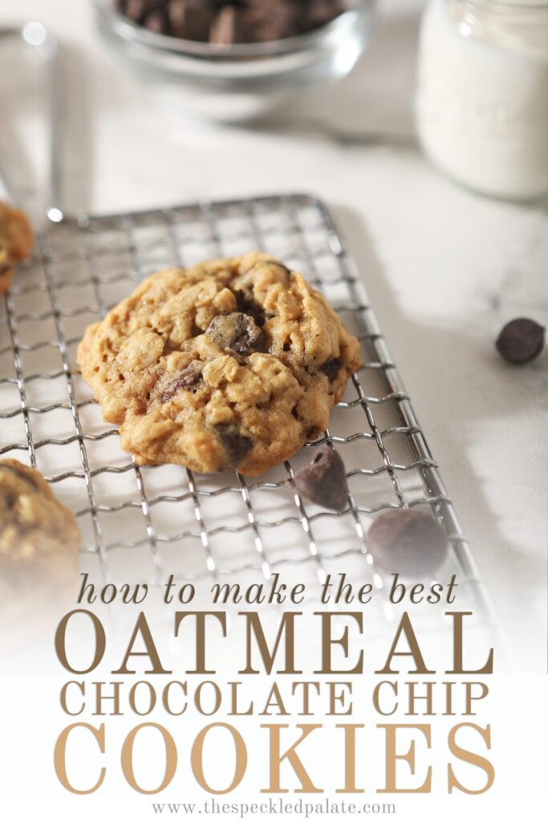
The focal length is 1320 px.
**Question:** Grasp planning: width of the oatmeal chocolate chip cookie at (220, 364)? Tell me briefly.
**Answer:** Somewhere near 54 mm.

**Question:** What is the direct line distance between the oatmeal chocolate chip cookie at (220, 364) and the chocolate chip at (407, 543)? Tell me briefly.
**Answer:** About 50 mm.

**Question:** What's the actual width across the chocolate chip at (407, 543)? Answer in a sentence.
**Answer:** My estimate is 15 mm.

